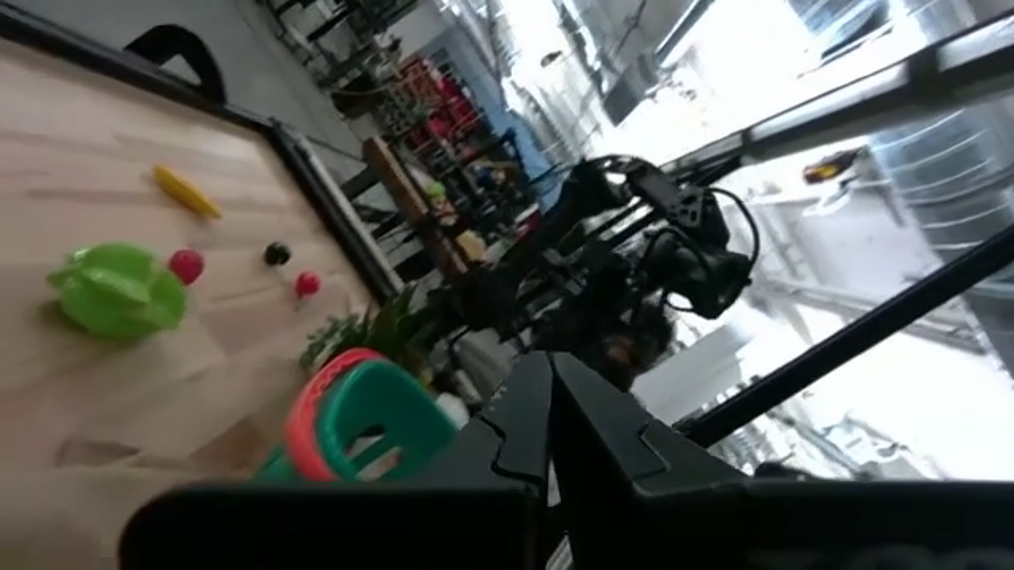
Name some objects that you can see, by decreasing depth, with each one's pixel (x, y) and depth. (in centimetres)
- red ball: [306, 284]; 55.3 cm
- black ball: [278, 254]; 52.8 cm
- green potted plant: [403, 334]; 44.5 cm
- yellow plastic object: [181, 190]; 44.1 cm
- lime green plastic toy: [379, 395]; 39.3 cm
- red ball: [186, 265]; 37.6 cm
- lime green plastic toy: [121, 292]; 27.2 cm
- red plastic basket: [301, 447]; 25.4 cm

